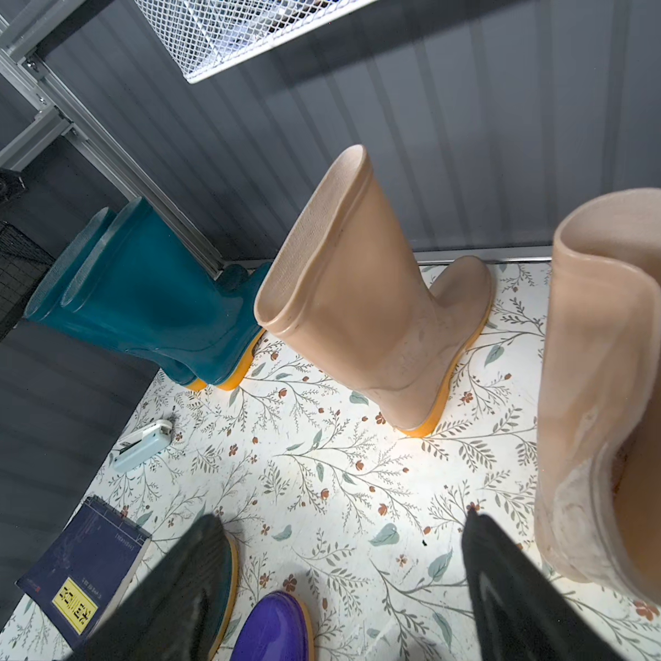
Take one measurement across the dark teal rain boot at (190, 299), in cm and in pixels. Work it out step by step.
Actual span ≈ 26.0 cm
Edge pixels: (93, 249), (260, 335)
Span in the image = √((260 − 93)² + (335 − 249)²) = 188 px
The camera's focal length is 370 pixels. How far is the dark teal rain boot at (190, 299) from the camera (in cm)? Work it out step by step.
Depth = focal length × actual span ÷ span in the image = 370 × 26.0 ÷ 188 = 51.2 cm
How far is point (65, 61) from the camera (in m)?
0.572
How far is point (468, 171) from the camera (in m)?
0.474
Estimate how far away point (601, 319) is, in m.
0.178
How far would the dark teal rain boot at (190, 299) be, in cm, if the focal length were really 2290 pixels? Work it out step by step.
Depth = focal length × actual span ÷ span in the image = 2290 × 26.0 ÷ 188 = 316.7 cm
